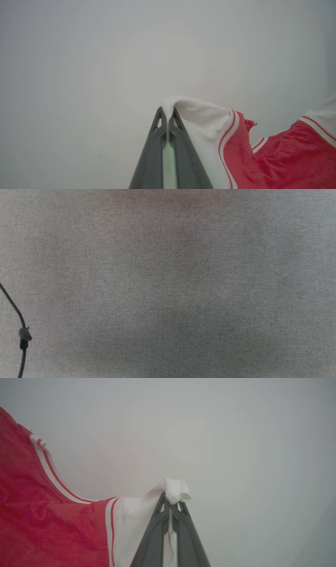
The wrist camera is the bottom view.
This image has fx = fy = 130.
Input: depth of point (310, 429)
Answer in inches. No need to be exact.
Output: Around 11in.
Input: What's the depth of point (267, 413) in this frame (inches)? No need to be exact.
Output: Around 11in.
Input: What's the camera depth reading for point (182, 391) (inches)? No need to be exact.
Output: Around 12in.
Input: Would point (100, 405) be more than 8in from the camera in this shot? (Y/N)
Output: Y.
Input: I'm wondering how far point (267, 413) is from point (100, 405). Answer in inches. No need to be exact.
Output: Around 16in.
Input: How far away does point (170, 407) sit from the point where this was shot (inches)? No need to be exact.
Output: Around 12in.
Input: Tell me if point (141, 395) is nearer to the camera than 30in. (Y/N)
Output: Y.
Input: does point (259, 384) sit further than 22in away from the lens
(Y/N)
Output: N.
